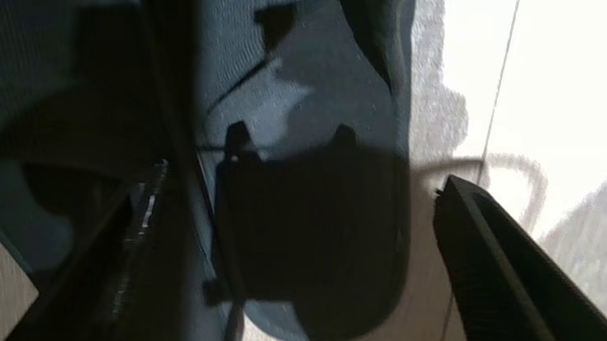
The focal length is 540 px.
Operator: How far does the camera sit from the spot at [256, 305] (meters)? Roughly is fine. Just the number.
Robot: 0.24
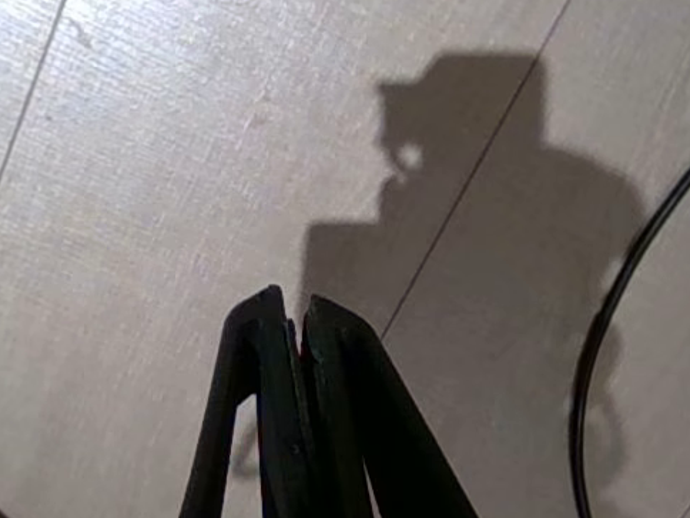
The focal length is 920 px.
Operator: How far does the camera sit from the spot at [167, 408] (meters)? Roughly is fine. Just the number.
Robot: 0.46
